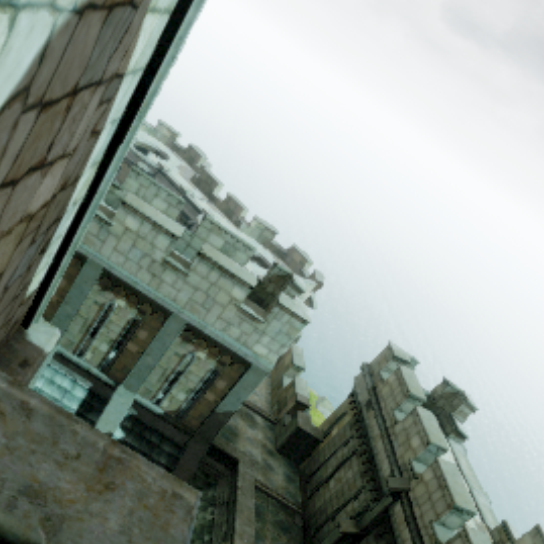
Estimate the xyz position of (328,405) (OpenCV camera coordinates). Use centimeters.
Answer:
(535, 1348, 6603)

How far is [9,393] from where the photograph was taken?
236 cm

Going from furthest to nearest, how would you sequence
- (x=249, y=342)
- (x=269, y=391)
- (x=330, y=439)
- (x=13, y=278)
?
1. (x=269, y=391)
2. (x=330, y=439)
3. (x=249, y=342)
4. (x=13, y=278)

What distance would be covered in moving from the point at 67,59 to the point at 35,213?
1162 millimetres

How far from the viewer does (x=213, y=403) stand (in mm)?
22257

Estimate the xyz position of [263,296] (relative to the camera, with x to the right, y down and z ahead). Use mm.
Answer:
(-434, 987, 24481)

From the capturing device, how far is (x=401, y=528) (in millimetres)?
18257

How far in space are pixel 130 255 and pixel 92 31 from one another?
18470 millimetres

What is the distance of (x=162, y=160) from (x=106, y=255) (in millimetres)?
37481

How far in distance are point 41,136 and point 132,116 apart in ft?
6.74

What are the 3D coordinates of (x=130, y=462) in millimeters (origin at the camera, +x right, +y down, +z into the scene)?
(-566, 763, 2488)

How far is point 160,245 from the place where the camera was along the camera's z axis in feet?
66.6

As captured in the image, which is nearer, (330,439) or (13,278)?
(13,278)

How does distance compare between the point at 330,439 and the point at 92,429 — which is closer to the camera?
the point at 92,429

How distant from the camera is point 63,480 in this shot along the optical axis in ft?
7.25

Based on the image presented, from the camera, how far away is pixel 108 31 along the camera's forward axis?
2.56 metres

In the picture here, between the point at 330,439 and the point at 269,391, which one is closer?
the point at 330,439

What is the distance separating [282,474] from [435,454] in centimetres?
723

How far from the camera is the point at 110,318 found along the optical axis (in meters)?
21.2

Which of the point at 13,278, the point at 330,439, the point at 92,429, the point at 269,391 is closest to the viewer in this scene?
the point at 92,429

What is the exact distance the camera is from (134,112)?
4.35m

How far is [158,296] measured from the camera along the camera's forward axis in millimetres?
20754

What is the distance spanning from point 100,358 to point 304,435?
9376mm
